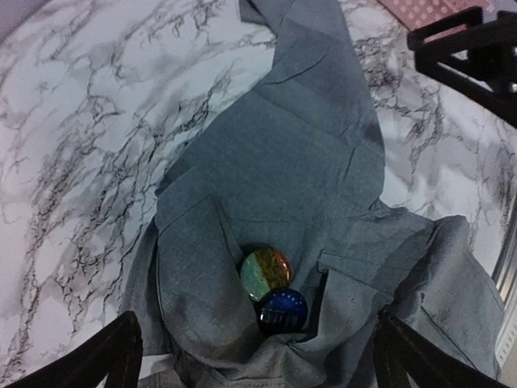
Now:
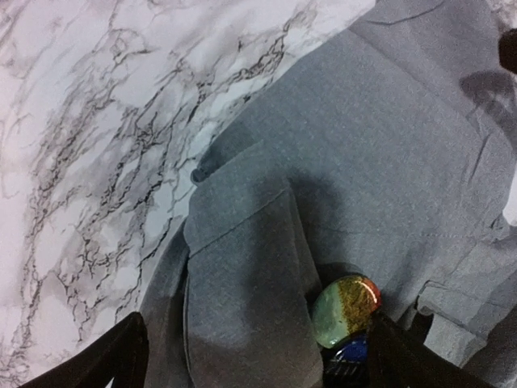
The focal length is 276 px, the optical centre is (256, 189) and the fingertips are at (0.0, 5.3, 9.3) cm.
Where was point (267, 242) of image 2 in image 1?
[203, 220]
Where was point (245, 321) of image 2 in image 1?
[195, 271]
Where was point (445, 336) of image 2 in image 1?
[344, 285]
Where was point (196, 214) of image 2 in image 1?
[162, 208]
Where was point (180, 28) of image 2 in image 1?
[139, 96]
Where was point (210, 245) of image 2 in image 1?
[171, 224]
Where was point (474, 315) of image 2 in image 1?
[371, 274]
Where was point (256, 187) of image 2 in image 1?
[194, 191]
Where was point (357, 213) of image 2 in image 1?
[262, 208]
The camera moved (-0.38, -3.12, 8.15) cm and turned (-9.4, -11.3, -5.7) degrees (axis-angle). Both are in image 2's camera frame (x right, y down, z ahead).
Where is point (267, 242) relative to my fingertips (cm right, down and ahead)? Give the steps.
In image 1: (203, 220)
Lens distortion: small
Without the rotation = (203, 220) rotated by (9.4, 11.3, 5.7) degrees = (258, 172)
Disparity in y = 172 - 242 = -70 px
Pixels from centre = 172 - 189 = -17 px
Depth = (focal length · move down - pixels from centre · move ahead) / disparity = (276 · (-3.12) - (-17) · 8.15) / (-70) = (-861.12 - (-138.55)) / (-70) = -722.57 / (-70) = 10.3 cm
Right of the camera = (x - centre x) · depth / focal length = (267 - 256) · 10.3 / 276 = 0.4 cm
Down from the camera = (y - centre y) · depth / focal length = (242 - 189) · 10.3 / 276 = 2.0 cm
From the fingertips = (right, down, depth) - fingertips = (0.4, 2.0, 10.3) - (0.0, 5.3, 9.3) = (0.4, -3.3, 1.0) cm
Between the fingers? no
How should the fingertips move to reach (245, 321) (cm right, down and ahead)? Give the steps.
In image 1: (195, 271)
Lens distortion: significant, but it mostly cancels in the depth
Without the rotation = (195, 271) rotated by (9.4, 11.3, 5.7) degrees = (246, 219)
Disparity in y = 219 - 321 = -102 px
Pixels from centre = 219 - 189 = 30 px
Depth = (focal length · move down - pixels from centre · move ahead) / disparity = (276 · (-3.12) - 30 · 8.15) / (-102) = (-861.12 - 244.5) / (-102) = -1105.62 / (-102) = 10.8 cm
Right of the camera ≈ -0.5 cm
Down from the camera ≈ 5.6 cm
From the fingertips = (right, down, depth) - fingertips = (-0.5, 5.6, 10.8) - (0.0, 5.3, 9.3) = (-0.5, 0.3, 1.5) cm
Between the fingers? maybe
